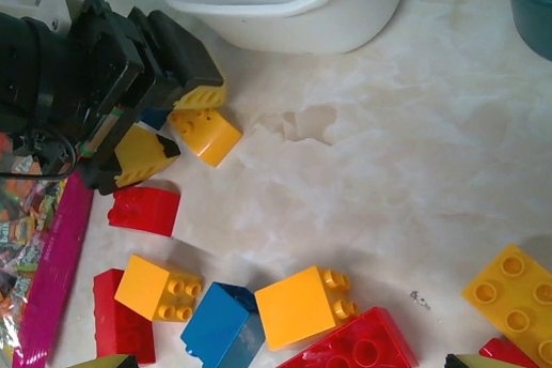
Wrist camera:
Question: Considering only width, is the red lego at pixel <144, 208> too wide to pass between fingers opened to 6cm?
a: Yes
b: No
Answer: b: No

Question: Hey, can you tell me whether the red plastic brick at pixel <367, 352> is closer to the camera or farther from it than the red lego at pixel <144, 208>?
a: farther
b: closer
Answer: b: closer

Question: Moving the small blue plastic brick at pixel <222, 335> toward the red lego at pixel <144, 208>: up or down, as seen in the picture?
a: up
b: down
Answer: a: up

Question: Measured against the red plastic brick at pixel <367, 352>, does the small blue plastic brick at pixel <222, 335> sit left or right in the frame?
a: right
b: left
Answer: b: left

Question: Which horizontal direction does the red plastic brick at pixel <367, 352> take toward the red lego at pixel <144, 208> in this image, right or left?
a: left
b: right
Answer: a: left

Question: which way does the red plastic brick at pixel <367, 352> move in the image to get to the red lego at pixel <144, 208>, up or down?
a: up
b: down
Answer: a: up

